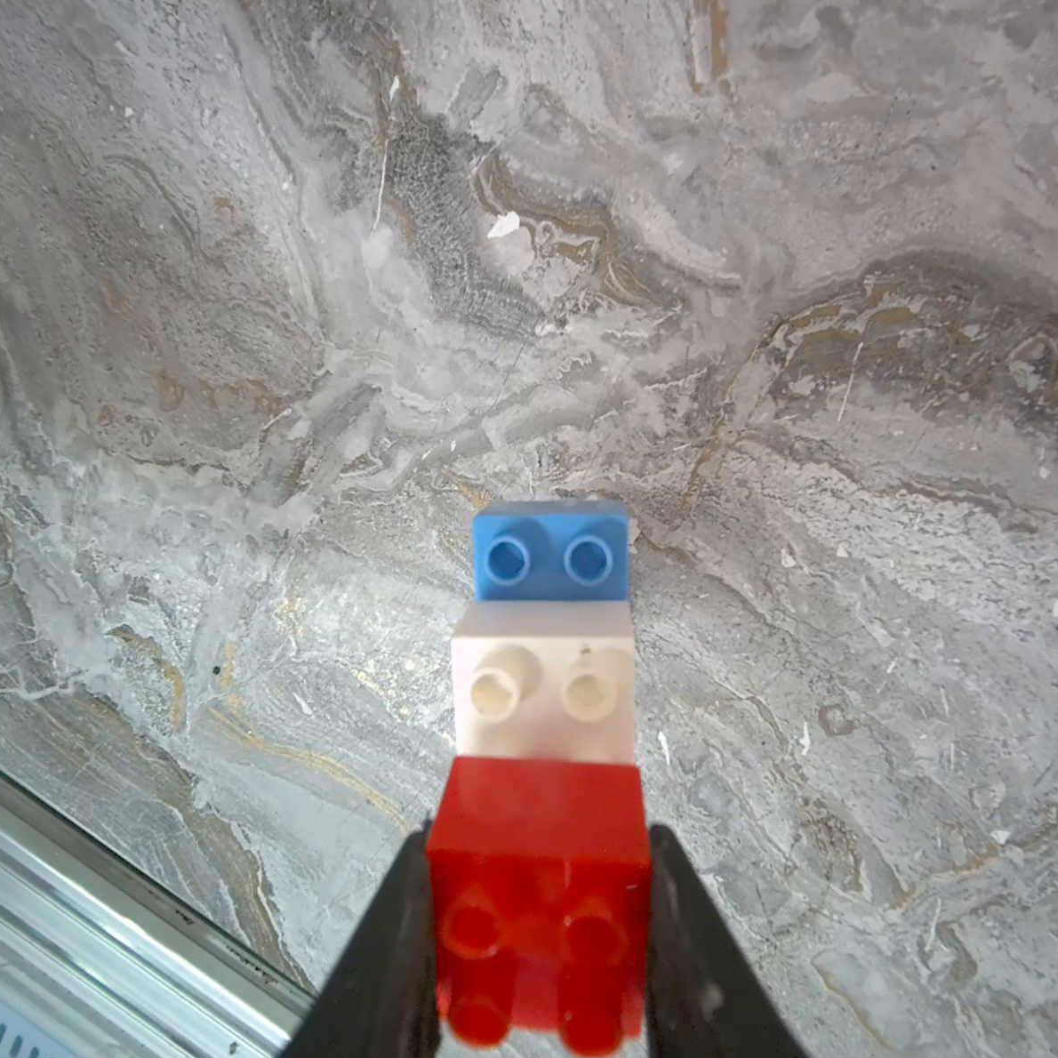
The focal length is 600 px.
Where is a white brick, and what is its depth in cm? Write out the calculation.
Pixel: (544, 657)
Endpoints: (453, 682), (633, 682)
Span in pixels = 633 - 453 = 180 px
Actual span ≈ 3.1 cm
Depth = focal length · actual span / span in pixels = 600 · 3.1 / 180 = 10.3 cm
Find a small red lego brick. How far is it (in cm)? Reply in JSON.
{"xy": [538, 838], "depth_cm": 8.5}
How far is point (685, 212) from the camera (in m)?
0.214
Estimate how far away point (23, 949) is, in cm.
31.5
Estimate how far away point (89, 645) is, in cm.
28.1
